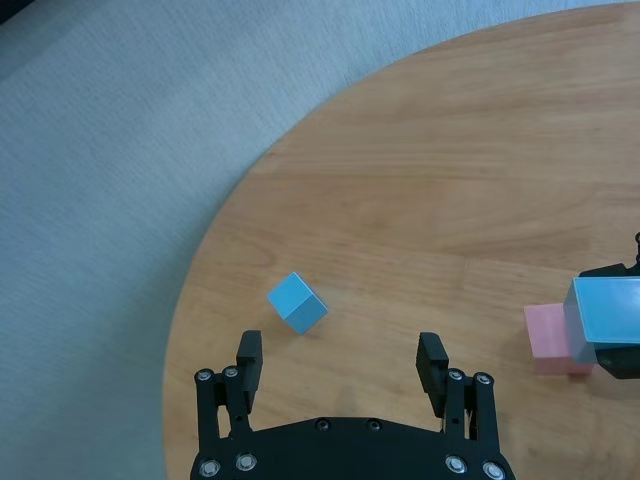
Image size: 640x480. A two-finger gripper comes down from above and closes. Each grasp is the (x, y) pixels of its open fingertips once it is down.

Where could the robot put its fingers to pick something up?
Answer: [[277, 329], [326, 286]]

